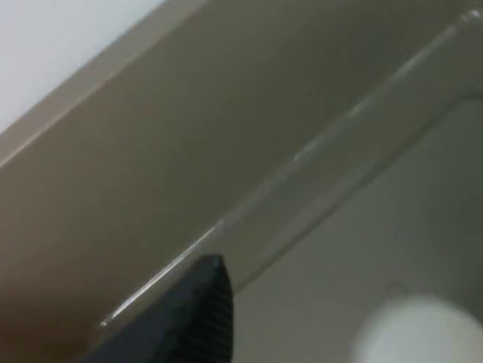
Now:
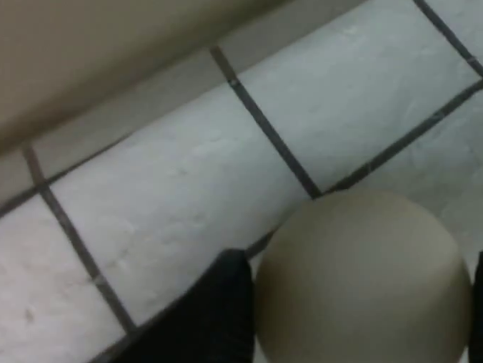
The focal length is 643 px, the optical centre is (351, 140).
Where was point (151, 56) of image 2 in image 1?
moved
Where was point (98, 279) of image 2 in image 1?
out of view
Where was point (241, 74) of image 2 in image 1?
out of view
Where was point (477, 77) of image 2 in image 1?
out of view
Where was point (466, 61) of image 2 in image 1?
out of view
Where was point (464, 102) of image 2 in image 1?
out of view
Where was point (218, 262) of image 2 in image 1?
on the gripper
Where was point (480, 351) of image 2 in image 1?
on the gripper
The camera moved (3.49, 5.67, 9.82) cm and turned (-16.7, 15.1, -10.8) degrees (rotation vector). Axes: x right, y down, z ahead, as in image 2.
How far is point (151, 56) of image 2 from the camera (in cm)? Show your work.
Same point in image 1: it moved, so can't triangulate
Estimated depth ≈ 6.0 cm
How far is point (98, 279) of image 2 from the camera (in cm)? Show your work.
Same point in image 1: out of view, so can't triangulate
Estimated depth ≈ 13.8 cm
